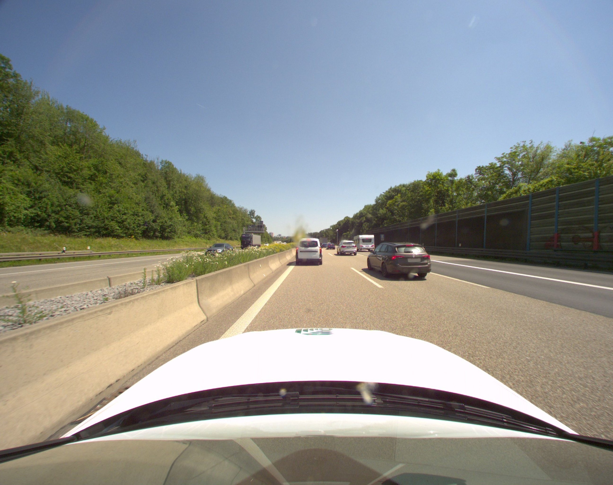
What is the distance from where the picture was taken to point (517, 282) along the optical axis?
825 centimetres

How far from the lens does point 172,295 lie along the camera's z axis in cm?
369

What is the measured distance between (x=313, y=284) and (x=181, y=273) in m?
4.37

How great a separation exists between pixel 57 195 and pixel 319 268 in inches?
1309

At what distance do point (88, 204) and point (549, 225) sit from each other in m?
47.7

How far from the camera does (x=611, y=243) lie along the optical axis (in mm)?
11945

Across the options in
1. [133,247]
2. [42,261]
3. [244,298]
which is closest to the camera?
[244,298]

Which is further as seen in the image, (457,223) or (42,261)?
(457,223)

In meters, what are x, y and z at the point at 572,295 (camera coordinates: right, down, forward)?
(7.02, 1.44, 6.14)

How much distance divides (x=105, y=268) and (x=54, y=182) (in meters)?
21.5

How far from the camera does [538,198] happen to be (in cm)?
1586

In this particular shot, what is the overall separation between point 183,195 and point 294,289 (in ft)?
227

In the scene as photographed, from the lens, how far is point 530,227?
1639 centimetres

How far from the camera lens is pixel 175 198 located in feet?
206

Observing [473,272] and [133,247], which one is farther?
[133,247]

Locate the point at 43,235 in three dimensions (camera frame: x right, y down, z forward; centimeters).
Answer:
(-2928, -56, 2509)

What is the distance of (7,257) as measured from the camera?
16.2 metres

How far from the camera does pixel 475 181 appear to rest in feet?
110

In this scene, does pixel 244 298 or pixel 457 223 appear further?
pixel 457 223

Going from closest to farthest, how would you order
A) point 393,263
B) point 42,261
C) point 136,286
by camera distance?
point 136,286 → point 393,263 → point 42,261

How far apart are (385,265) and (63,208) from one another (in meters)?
36.1

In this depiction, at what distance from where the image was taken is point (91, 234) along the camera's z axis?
30.4 meters

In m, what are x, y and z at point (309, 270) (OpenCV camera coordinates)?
(-0.06, 1.55, 12.33)
